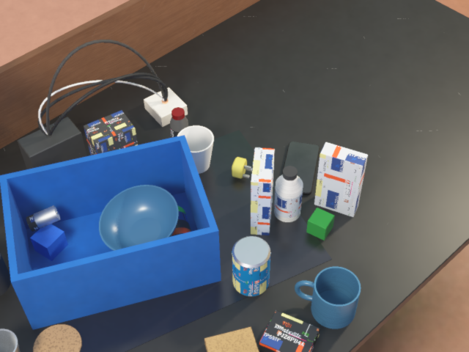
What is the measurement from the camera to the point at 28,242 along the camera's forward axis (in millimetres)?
1514

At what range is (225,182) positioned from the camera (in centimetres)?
162.0

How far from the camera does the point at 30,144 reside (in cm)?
157.3

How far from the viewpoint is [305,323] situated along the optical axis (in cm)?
134.9

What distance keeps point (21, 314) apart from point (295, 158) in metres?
0.692

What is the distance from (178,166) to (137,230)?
0.168m

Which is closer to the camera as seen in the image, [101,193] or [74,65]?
[101,193]

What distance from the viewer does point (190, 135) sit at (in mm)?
1631

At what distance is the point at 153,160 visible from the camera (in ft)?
4.906

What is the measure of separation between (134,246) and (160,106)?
1.744 feet

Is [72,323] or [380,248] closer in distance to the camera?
[72,323]

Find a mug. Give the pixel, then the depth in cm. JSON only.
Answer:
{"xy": [333, 292], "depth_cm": 142.4}

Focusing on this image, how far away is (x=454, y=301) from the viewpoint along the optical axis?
2.210 metres

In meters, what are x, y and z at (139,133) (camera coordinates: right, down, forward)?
(-0.230, -0.102, 1.727)

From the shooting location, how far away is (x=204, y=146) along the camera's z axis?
1.649 m

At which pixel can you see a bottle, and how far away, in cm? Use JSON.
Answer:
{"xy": [288, 195], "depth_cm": 147.5}

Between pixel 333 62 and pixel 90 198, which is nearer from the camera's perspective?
pixel 90 198

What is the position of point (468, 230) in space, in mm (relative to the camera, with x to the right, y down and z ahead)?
(502, 117, 1525)

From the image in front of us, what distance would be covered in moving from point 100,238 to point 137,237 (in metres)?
0.110
